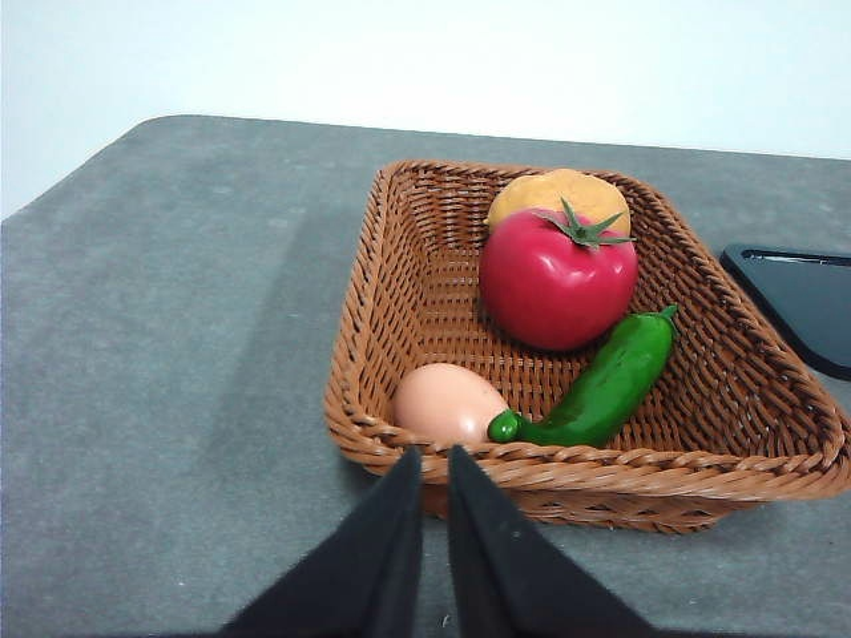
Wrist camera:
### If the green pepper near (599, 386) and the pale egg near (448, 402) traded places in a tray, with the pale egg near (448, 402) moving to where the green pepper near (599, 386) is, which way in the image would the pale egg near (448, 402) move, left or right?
Right.

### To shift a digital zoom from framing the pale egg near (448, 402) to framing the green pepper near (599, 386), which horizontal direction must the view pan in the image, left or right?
Right.

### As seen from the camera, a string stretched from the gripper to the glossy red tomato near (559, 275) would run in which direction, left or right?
Right.

